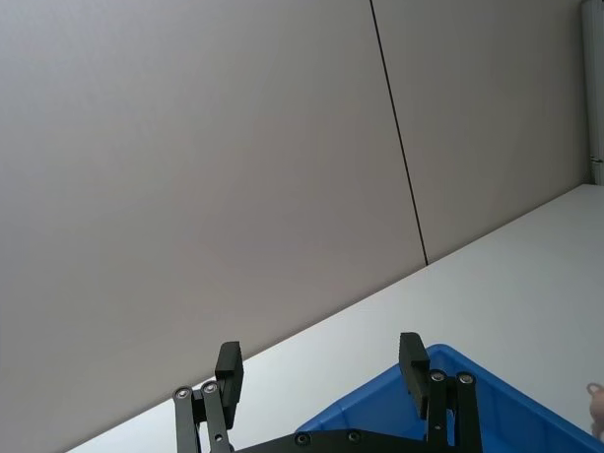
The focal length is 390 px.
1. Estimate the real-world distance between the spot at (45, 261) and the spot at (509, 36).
77.7 centimetres
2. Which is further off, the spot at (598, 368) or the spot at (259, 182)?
The spot at (259, 182)
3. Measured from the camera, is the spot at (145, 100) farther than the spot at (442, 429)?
Yes
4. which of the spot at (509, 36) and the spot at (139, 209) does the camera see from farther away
The spot at (509, 36)
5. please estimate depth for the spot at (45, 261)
45.7 centimetres
